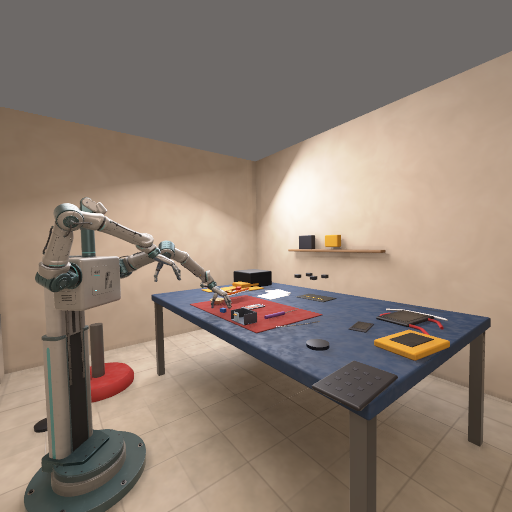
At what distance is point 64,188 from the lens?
2797 mm

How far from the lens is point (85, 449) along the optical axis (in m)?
1.383

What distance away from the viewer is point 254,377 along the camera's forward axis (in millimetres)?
2402

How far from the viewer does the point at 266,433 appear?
1.691 meters

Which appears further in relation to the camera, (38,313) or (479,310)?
(38,313)

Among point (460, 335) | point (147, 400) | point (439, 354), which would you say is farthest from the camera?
point (147, 400)

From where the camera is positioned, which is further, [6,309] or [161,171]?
[161,171]

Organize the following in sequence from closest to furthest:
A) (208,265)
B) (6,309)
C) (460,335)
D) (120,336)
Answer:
(460,335), (6,309), (120,336), (208,265)

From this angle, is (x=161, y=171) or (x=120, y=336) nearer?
(x=120, y=336)

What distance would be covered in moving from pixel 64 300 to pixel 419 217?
2711 millimetres

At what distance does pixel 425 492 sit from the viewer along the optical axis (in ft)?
4.185

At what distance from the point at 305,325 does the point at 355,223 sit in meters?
1.837

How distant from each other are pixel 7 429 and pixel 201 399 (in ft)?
4.191

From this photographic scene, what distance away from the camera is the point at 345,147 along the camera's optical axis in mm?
2976

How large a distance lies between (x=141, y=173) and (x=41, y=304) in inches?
70.53

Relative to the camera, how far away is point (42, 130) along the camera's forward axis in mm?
2676

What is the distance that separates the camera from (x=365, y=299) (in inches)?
81.85

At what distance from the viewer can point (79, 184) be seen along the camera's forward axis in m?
2.875

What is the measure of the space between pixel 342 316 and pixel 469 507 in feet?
3.222

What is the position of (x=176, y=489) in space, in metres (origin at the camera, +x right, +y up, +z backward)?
(-0.396, -1.163, -1.316)

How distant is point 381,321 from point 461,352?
1.286m

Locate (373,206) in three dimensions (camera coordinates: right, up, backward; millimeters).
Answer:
(1221, 514, -2745)

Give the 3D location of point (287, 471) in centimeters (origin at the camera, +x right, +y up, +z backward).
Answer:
(16.8, -114.8, -140.7)
